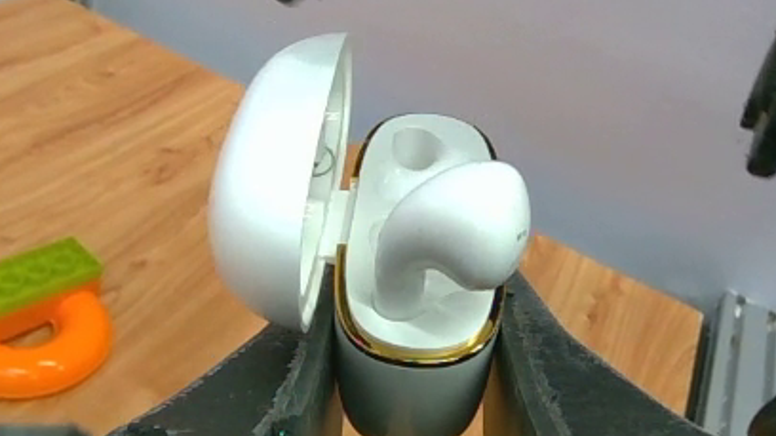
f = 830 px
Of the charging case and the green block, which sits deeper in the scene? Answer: The green block
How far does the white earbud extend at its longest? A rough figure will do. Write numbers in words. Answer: Two centimetres
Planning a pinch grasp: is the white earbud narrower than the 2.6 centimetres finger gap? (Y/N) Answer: Y
